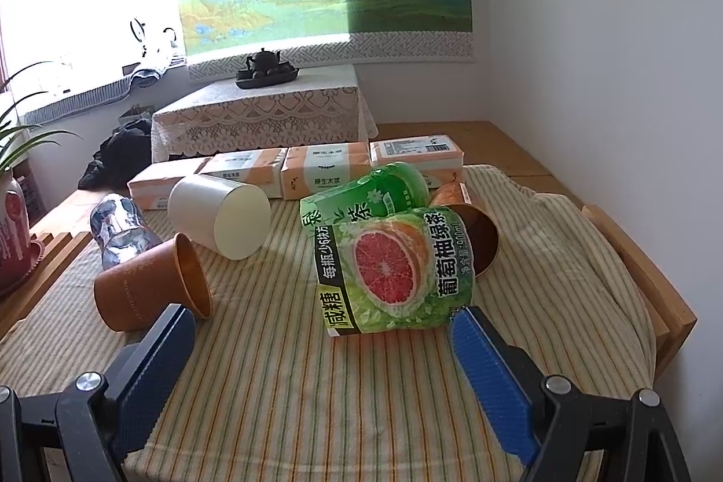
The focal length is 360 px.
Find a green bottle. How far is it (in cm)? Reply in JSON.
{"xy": [393, 189], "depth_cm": 33.5}
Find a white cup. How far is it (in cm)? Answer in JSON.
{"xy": [222, 215], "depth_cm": 32.0}
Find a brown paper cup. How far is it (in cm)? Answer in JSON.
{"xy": [132, 294], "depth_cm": 24.1}
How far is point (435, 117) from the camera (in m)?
1.78
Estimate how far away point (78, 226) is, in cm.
115.5
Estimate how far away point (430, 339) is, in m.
0.24
